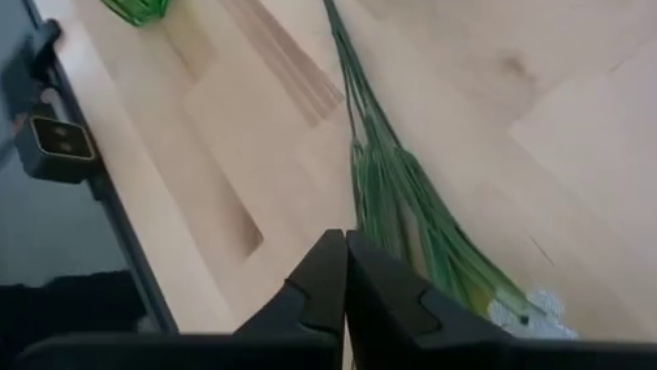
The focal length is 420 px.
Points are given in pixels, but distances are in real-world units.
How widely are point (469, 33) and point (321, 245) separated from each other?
177mm

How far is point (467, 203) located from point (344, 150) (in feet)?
0.245

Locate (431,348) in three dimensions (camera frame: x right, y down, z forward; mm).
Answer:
(13, 21, 54)

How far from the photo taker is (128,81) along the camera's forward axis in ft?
1.121

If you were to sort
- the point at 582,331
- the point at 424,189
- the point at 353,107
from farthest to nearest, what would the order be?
the point at 353,107, the point at 424,189, the point at 582,331

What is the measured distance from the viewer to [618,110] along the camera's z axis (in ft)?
0.620

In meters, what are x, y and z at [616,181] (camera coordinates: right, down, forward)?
(0.124, -0.002, 0.186)

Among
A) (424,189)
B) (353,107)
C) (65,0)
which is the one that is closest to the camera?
(424,189)

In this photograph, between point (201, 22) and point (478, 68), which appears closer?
point (478, 68)

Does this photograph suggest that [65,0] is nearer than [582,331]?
No

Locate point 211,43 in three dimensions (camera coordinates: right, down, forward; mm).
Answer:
(-88, -105, 304)

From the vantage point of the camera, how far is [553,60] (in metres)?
0.203

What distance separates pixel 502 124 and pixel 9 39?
0.519 m

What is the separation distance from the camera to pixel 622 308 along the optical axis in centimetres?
17.9

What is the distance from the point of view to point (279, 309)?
6.4cm

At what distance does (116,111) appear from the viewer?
342 millimetres

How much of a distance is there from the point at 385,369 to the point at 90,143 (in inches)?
13.67

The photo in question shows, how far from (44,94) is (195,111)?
20.9 cm

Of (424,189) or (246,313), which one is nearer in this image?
(424,189)

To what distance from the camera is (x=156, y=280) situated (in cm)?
29.5

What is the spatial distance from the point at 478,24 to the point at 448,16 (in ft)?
0.056

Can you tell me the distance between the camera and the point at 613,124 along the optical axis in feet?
0.620

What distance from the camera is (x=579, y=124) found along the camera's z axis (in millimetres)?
195
